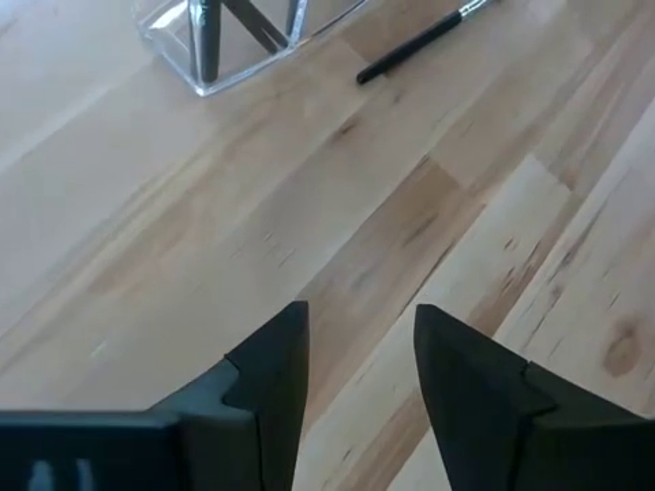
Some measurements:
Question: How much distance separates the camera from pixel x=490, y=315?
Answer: Pixel x=490, y=315 has a depth from the camera of 227mm.

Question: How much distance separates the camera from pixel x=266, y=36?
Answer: Pixel x=266, y=36 has a depth from the camera of 230mm.

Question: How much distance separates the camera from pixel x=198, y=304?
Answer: Pixel x=198, y=304 has a depth from the camera of 198mm.

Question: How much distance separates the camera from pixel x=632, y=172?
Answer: Pixel x=632, y=172 has a depth from the camera of 272mm.

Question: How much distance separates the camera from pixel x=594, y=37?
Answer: Pixel x=594, y=37 has a depth from the camera of 294mm.

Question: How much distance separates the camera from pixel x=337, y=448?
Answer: Pixel x=337, y=448 has a depth from the camera of 195mm.

